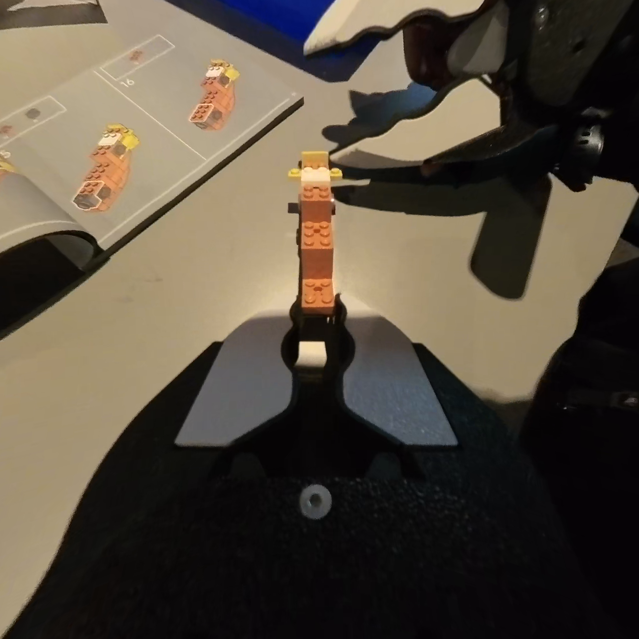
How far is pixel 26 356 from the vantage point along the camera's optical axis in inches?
5.63

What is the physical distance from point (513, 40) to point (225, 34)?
0.220 m

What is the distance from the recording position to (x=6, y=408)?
0.136 meters

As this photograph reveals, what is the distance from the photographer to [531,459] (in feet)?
0.496

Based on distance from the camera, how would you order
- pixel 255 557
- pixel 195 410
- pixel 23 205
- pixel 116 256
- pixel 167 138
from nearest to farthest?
pixel 255 557 < pixel 195 410 < pixel 23 205 < pixel 116 256 < pixel 167 138

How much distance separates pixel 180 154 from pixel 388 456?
0.217m

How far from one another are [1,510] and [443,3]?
307mm

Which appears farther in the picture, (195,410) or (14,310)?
(14,310)

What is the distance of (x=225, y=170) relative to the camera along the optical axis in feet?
0.612

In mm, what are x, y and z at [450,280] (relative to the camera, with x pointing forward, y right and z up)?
(176, 86, 26)

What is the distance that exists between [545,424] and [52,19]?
17.91 inches

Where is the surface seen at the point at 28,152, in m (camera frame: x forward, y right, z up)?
(0.171, -0.186, 0.107)

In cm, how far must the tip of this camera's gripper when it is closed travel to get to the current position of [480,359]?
10.7

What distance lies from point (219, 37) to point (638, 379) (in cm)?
36.7

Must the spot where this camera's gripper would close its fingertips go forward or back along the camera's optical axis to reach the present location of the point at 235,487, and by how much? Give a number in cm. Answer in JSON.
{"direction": "back", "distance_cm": 9.2}

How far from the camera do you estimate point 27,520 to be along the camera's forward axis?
124mm

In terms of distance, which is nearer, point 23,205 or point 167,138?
point 23,205

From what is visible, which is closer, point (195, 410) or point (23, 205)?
point (195, 410)

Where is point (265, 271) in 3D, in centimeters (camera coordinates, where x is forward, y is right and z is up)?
(16.8, -3.4, 3.0)

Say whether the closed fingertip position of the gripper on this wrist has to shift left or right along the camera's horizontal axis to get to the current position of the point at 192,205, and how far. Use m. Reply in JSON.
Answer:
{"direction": "left", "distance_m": 0.083}

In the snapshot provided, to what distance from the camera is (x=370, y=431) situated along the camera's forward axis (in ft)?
0.215

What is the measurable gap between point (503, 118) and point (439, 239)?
68 mm

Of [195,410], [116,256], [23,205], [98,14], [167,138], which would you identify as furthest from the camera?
[98,14]

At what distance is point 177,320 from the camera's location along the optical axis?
155 mm

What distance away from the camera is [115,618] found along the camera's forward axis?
0.121 ft

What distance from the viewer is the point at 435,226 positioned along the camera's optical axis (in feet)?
0.614

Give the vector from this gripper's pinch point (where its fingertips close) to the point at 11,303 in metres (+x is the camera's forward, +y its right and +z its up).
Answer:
(0.005, -0.169, -0.002)
